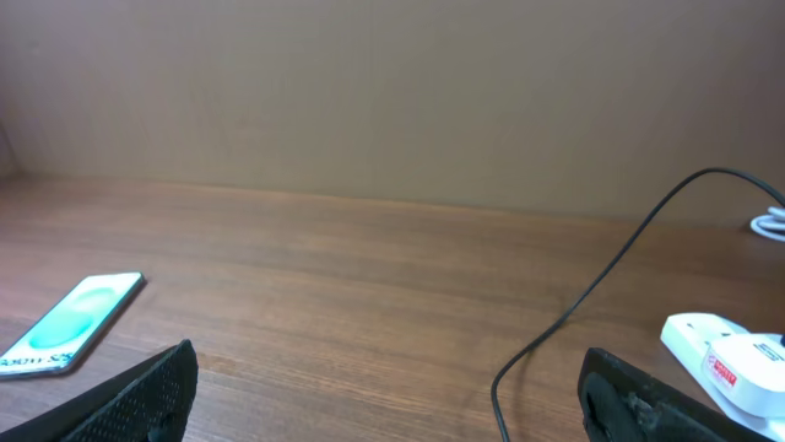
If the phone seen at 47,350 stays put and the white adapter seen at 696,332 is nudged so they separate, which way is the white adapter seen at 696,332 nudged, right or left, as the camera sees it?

right

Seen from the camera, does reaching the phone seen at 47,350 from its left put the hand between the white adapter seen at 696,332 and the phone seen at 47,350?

no

